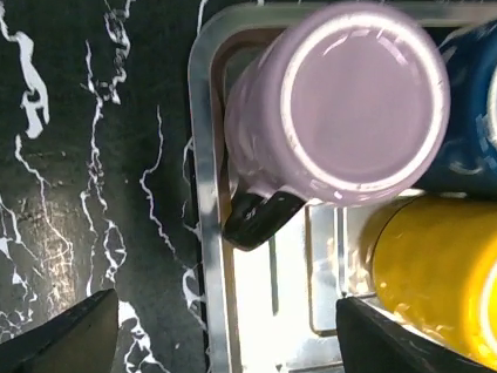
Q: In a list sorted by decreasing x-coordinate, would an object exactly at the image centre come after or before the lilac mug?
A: after
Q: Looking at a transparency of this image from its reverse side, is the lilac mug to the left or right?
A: left
